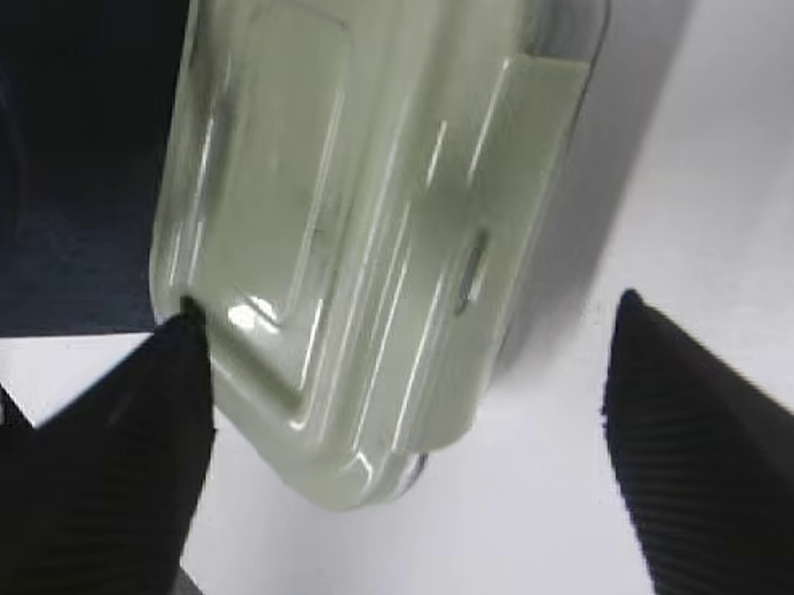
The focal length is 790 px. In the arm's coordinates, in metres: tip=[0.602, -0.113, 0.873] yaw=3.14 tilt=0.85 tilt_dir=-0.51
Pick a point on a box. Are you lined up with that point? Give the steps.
Box: pixel (365, 158)
Where the gripper would land, going straight down: (657, 287)
Error right in the picture ≈ -0.031 m
Error up in the picture ≈ 0.030 m
Picture right, in the arm's axes = (cos(yaw), sin(yaw)) = (cos(3.14), sin(3.14)) = (-1.000, 0.002)
Picture up, in the arm's axes = (-sin(yaw), cos(yaw)) = (-0.002, -1.000)
Move = error right × picture right + error up × picture up = -0.031 × (-1.000, 0.002) + 0.030 × (-0.002, -1.000) = (0.031, -0.030) m
Target = tip + move = (0.602, -0.113) + (0.031, -0.030) = (0.633, -0.143) m
Length of the move = √(0.031² + (-0.030)²) = 0.043 m
Lined up (within 0.02 m)? 0.043 ≥ 0.02, so no
